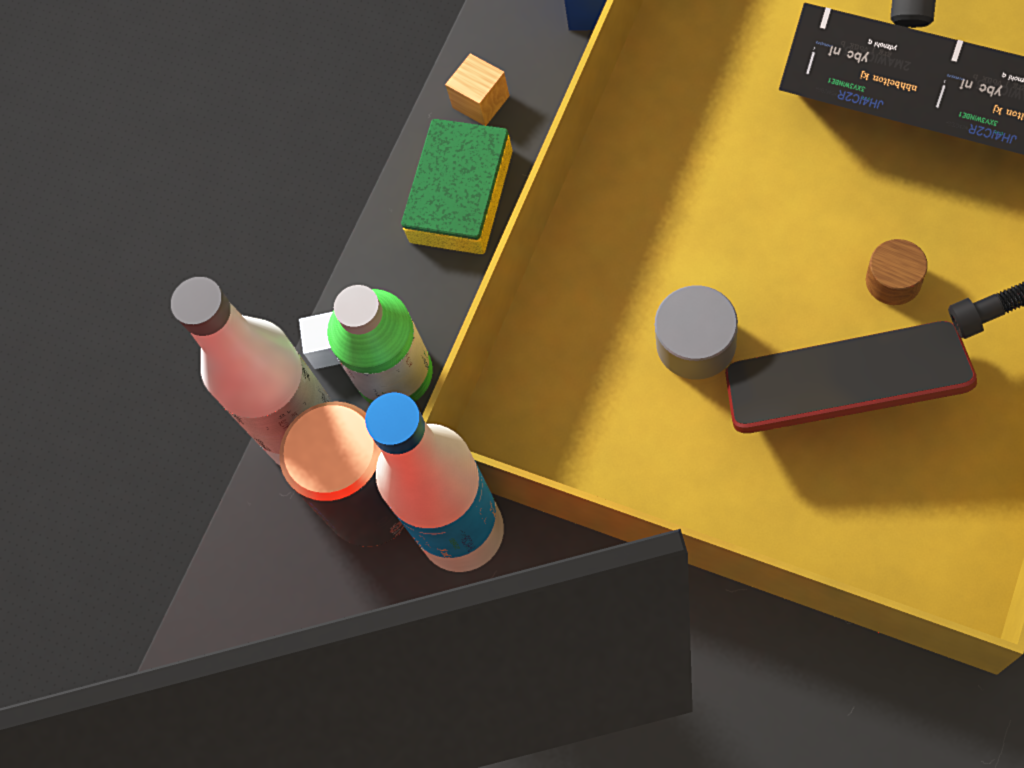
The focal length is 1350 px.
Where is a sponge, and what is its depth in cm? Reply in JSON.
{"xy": [457, 186], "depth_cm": 101.1}
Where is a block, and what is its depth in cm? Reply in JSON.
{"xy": [317, 341], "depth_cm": 97.8}
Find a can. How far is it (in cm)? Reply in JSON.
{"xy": [338, 472], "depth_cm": 84.1}
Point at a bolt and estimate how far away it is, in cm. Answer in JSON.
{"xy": [984, 310], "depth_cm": 89.2}
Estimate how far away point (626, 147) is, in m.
1.036
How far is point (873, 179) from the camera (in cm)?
99.9
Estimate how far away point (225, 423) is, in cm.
192.7
